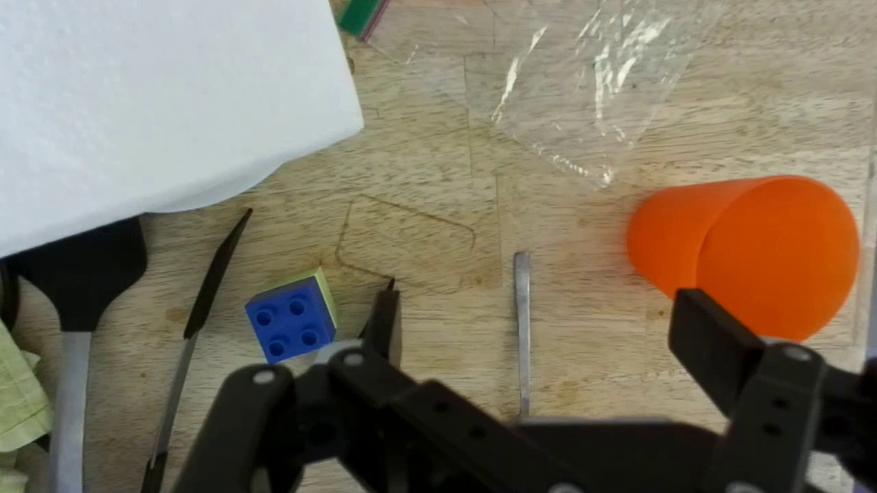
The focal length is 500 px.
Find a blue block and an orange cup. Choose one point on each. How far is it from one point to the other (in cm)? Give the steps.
Blue block: pixel (288, 310), depth: about 23.1 cm
Orange cup: pixel (750, 240), depth: about 26.1 cm
Difference in the image plane: about 23.3 cm
Depth difference = 26.1 - 23.1 = 3.0 cm
Straight-line distance = sqrt(difference in the image plane^2 + depth difference^2) = sqrt(23.3^2 + 3.0^2) = 23.5 cm
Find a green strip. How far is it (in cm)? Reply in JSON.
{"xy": [351, 22], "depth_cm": 25.3}
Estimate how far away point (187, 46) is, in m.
0.146
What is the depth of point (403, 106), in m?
0.263
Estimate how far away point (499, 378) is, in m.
0.294
